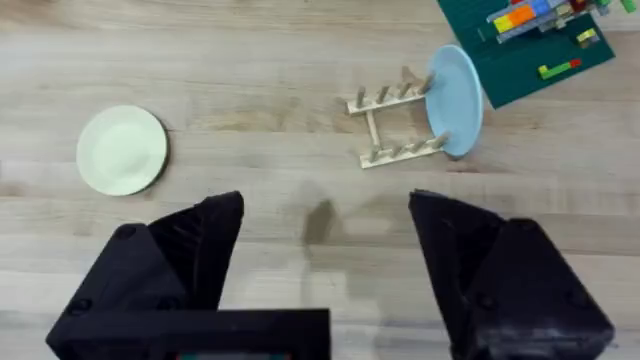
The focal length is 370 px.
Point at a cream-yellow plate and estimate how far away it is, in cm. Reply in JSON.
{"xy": [123, 150], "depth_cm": 45.7}
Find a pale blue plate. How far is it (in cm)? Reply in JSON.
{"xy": [457, 100], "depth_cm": 37.4}
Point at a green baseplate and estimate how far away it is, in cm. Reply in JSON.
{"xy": [520, 50], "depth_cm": 45.0}
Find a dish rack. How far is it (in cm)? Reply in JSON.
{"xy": [401, 126], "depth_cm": 44.8}
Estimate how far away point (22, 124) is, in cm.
47.5
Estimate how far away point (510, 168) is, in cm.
43.4
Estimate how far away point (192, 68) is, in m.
0.473
